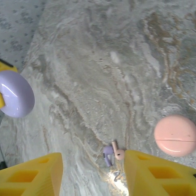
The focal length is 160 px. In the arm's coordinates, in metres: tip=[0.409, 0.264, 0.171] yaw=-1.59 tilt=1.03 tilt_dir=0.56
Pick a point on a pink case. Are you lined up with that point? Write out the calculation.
Pink case: at (177, 135)
Where the gripper would land, going straight down: (170, 156)
Gap right in the image ≈ 0.014 m
Gap up in the image ≈ 0.023 m
Image right, in the arm's axes = (cos(yaw), sin(yaw)) = (cos(-1.59), sin(-1.59)) = (-0.019, -1.000)
Image up, in the arm's axes = (-sin(yaw), cos(yaw)) = (1.000, -0.019)
Move = gap right · image right + gap up · image up = 0.014 · (-0.019, -1.000) + 0.023 · (1.000, -0.019) = (0.023, -0.014) m
Goal = tip + move = (0.409, 0.264) + (0.023, -0.014) = (0.432, 0.250) m
Length of the move = √(0.023² + (-0.014)²) = 0.027 m
Lined up (within 0.02 m)? 0.027 ≥ 0.02, so no
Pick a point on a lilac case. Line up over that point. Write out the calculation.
Lilac case: at (15, 98)
Where the gripper would land, going straight down: (170, 156)
Gap right in the image ≈ -0.073 m
Gap up in the image ≈ 0.052 m
Image right, in the arm's axes = (cos(yaw), sin(yaw)) = (cos(-1.59), sin(-1.59)) = (-0.019, -1.000)
Image up, in the arm's axes = (-sin(yaw), cos(yaw)) = (1.000, -0.019)
Move = gap right · image right + gap up · image up = -0.073 · (-0.019, -1.000) + 0.052 · (1.000, -0.019) = (0.053, 0.072) m
Goal = tip + move = (0.409, 0.264) + (0.053, 0.072) = (0.462, 0.336) m
Length of the move = √(0.053² + 0.072²) = 0.089 m
Lined up to begin with (within 0.02 m)? 0.089 ≥ 0.02, so no
